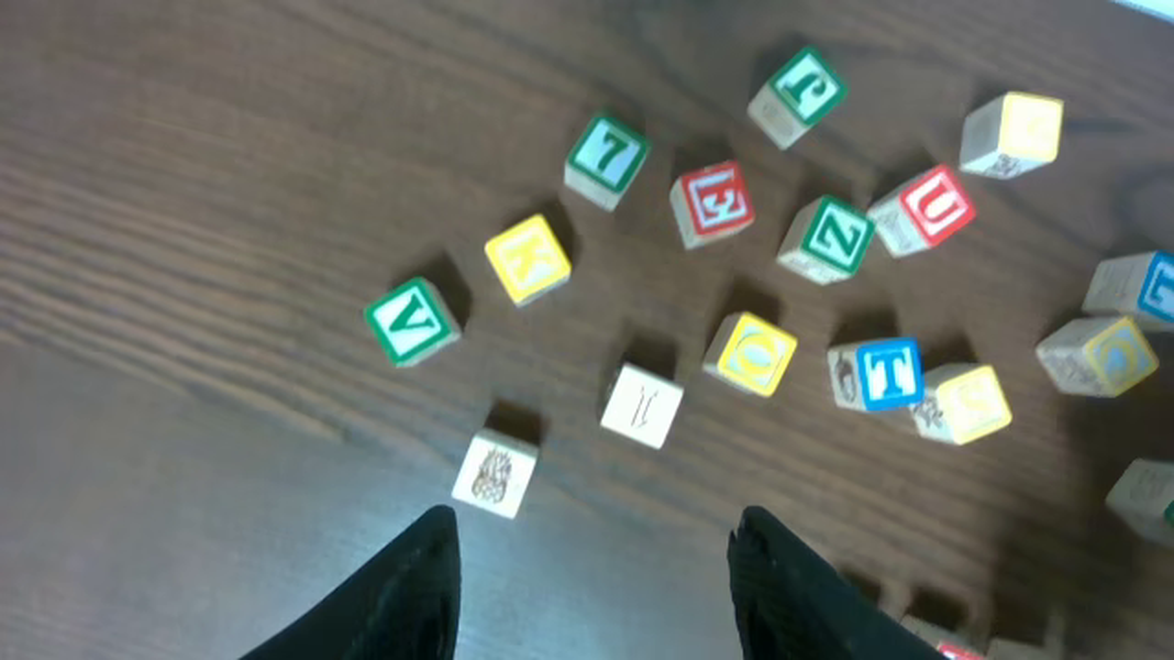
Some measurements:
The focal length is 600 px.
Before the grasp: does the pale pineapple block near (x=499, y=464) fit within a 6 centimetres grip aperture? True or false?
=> True.
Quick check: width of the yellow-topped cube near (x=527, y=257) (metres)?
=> 0.030
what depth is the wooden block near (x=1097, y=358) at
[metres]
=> 0.285
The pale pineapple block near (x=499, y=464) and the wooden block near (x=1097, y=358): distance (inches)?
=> 11.4
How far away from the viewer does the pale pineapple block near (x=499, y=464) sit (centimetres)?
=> 26.6
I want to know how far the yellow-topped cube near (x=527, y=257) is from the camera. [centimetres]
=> 27.0
